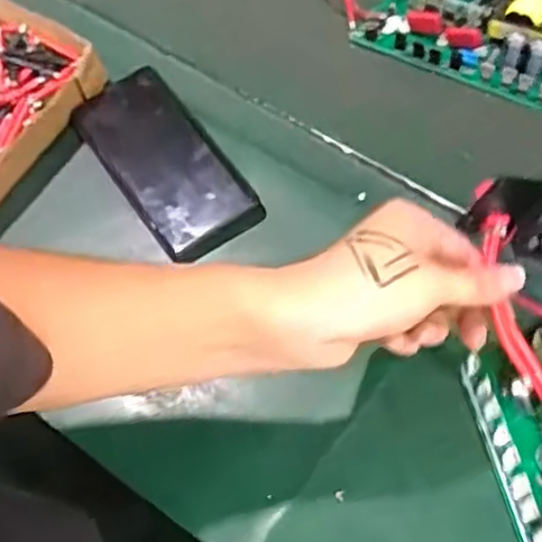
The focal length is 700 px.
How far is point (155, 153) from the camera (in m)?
0.52
